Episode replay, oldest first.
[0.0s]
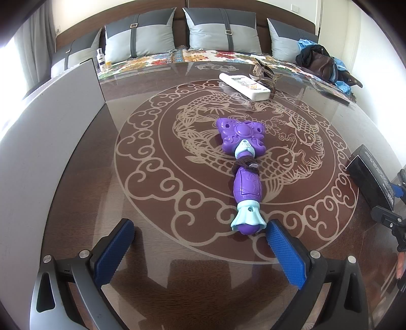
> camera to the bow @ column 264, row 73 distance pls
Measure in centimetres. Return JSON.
{"answer_cm": 24.1}
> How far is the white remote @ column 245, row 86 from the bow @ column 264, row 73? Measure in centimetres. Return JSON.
{"answer_cm": 7.1}
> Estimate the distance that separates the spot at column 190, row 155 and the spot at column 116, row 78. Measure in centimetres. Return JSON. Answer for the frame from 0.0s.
{"answer_cm": 39.1}
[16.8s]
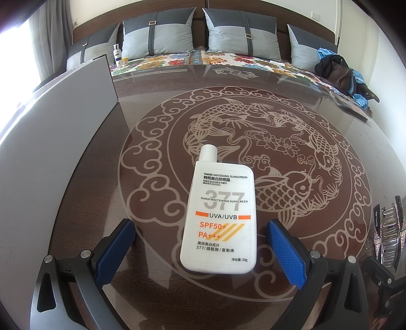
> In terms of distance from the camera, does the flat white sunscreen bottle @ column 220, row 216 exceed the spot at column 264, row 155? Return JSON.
{"answer": false}
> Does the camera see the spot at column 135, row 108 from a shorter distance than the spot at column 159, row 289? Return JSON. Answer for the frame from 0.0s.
{"answer": false}
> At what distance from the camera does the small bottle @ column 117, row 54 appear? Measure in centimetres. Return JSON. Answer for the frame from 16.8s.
{"answer_cm": 64.4}
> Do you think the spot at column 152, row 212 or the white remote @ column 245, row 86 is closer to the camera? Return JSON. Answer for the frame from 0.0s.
{"answer": "spot at column 152, row 212"}
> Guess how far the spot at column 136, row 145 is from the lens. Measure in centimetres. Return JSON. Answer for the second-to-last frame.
{"answer_cm": 16.5}
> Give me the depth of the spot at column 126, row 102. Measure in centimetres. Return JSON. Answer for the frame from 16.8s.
{"answer_cm": 23.8}
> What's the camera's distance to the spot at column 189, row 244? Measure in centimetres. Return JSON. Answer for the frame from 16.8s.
{"answer_cm": 9.0}
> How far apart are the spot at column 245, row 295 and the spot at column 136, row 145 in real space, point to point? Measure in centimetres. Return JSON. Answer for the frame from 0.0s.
{"answer_cm": 17.8}
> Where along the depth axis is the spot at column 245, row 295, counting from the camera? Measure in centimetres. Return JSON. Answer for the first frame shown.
{"answer_cm": 8.2}
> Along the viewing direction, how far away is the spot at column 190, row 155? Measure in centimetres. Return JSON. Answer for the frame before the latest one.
{"answer_cm": 15.4}
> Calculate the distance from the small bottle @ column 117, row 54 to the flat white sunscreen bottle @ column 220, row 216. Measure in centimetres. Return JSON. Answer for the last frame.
{"answer_cm": 107.2}
